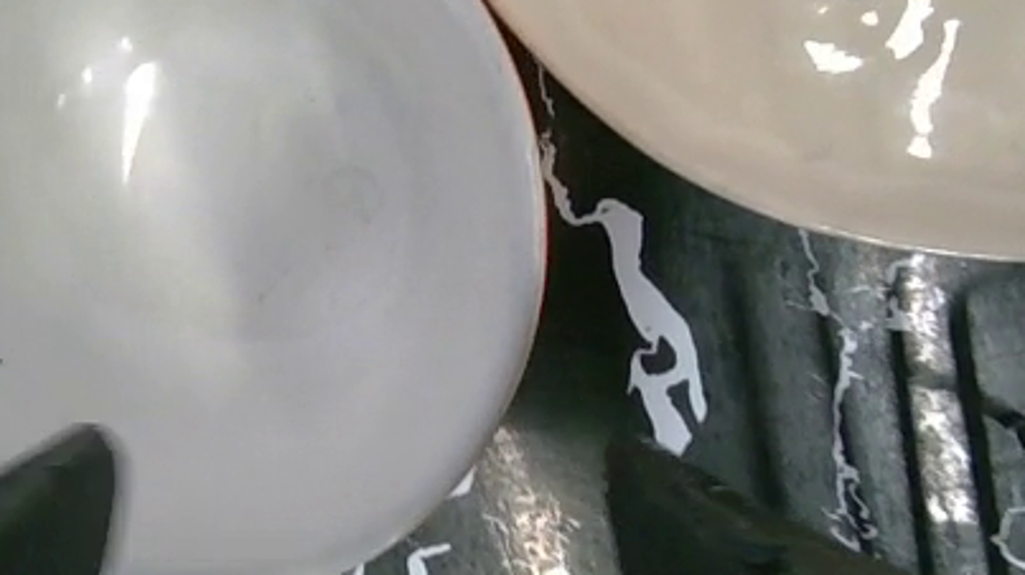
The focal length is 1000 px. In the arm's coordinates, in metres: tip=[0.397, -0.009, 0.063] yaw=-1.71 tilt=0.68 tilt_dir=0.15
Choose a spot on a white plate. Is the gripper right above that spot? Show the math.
White plate: at (169, 166)
Going straight down, the gripper lands at: (376, 444)
Gap right in the picture ≈ -0.047 m
Gap up in the picture ≈ 0.040 m
Picture right, in the arm's axes = (cos(yaw), sin(yaw)) = (cos(-1.71), sin(-1.71)) = (-0.139, -0.990)
Picture up, in the arm's axes = (-sin(yaw), cos(yaw)) = (0.990, -0.139)
Move = gap right × picture right + gap up × picture up = -0.047 × (-0.139, -0.990) + 0.040 × (0.990, -0.139) = (0.046, 0.041) m
New position = tip + move = (0.397, -0.009) + (0.046, 0.041) = (0.443, 0.032) m
Length of the move = √(0.046² + 0.041²) = 0.062 m
Lined up (within 0.02 m)? 0.062 ≥ 0.02, so no
